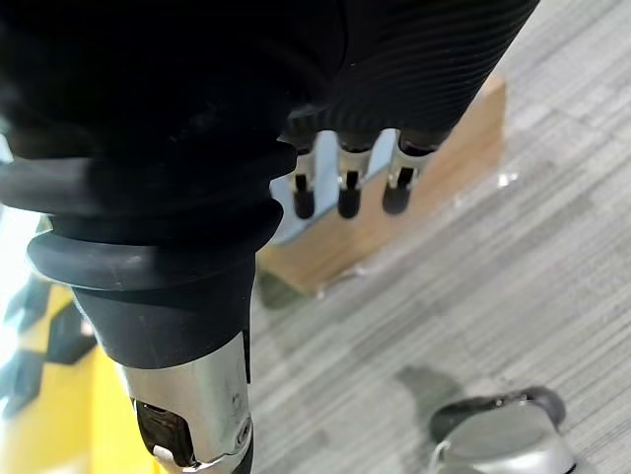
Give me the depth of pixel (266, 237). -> ~7.3 centimeters
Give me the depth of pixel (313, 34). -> ~5.6 centimeters
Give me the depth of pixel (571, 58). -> ~62.2 centimeters
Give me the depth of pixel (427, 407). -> ~50.5 centimeters
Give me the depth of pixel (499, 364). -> ~48.6 centimeters
